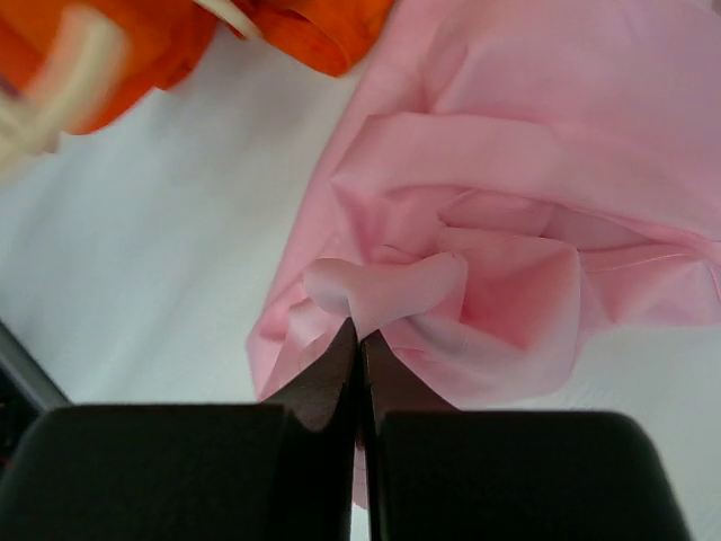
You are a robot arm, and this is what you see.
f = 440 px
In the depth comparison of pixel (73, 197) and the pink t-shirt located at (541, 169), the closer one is the pink t-shirt located at (541, 169).
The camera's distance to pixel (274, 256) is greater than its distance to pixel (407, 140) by 7.3 centimeters.
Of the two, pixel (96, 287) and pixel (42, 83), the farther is pixel (96, 287).
